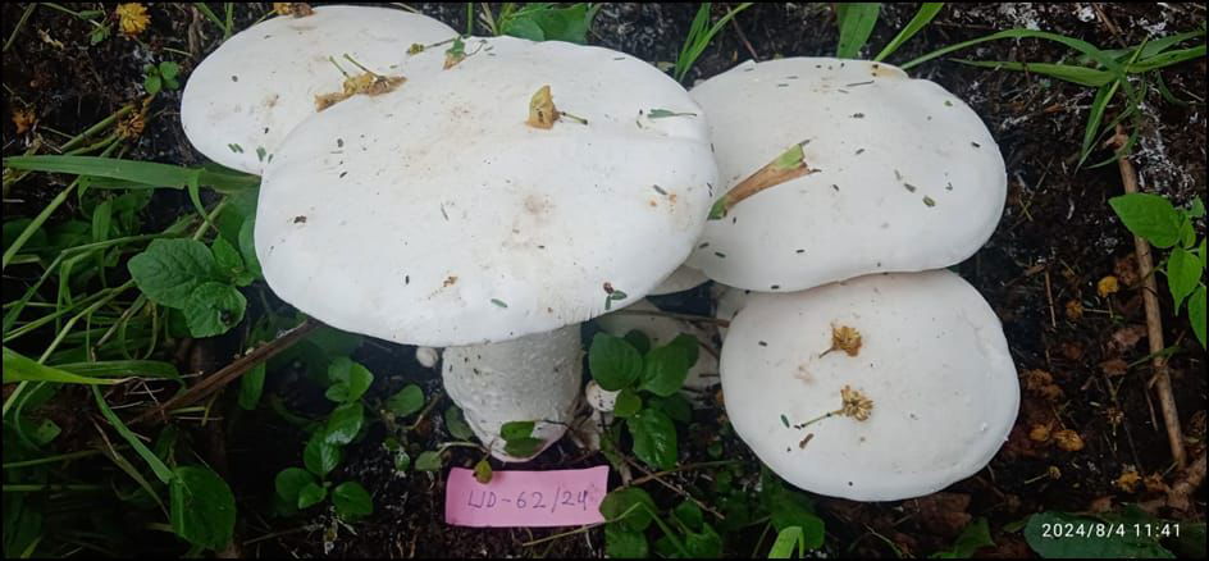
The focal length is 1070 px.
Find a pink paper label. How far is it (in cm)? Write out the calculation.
Pixel: (527, 498)
Opposite edges: (445, 502), (607, 491)
Size in pixels = sqrt((607 - 445)^2 + (502 - 491)^2) = 162 px
Actual size ≈ 7.5 cm
Distance from the camera = focal length * actual size / size in pixels = 1070 * 7.5 / 162 = 49.5 cm
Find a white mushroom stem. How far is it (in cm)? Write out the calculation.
Pixel: (516, 386)
Opposite edges: (450, 397), (582, 372)
Size in pixels = sqrt((582 - 450)^2 + (397 - 372)^2) = 134 px
Actual size ≈ 5.8 cm
Distance from the camera = focal length * actual size / size in pixels = 1070 * 5.8 / 134 = 46.3 cm
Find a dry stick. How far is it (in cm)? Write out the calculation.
Pixel: (1154, 317)
Opposite edges: (1118, 124), (1180, 468)
Size in pixels = sqrt((1180 - 1118)^2 + (468 - 124)^2) = 350 px
Actual size ≈ 15.8 cm
Distance from the camera = focal length * actual size / size in pixels = 1070 * 15.8 / 350 = 48.3 cm
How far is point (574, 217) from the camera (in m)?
0.328
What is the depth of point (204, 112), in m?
0.395
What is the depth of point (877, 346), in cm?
38.4
